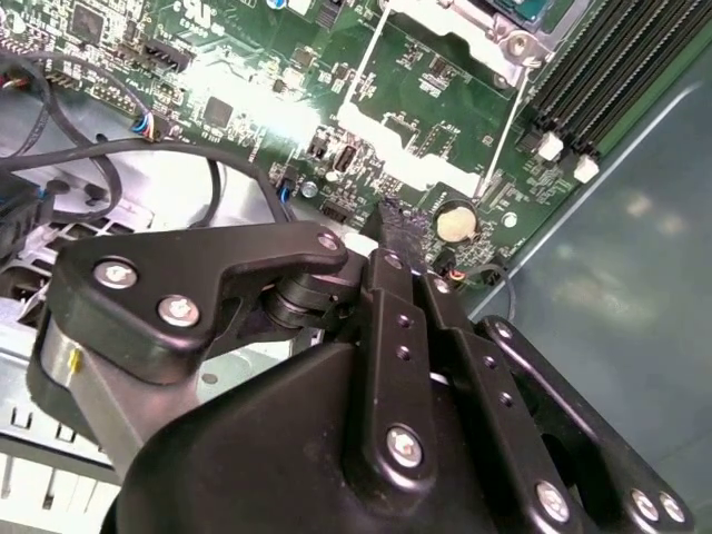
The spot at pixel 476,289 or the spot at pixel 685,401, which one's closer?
the spot at pixel 685,401

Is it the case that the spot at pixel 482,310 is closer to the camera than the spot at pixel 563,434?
no

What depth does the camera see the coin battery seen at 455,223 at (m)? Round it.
0.22 m

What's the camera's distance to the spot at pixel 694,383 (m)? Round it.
0.13 m

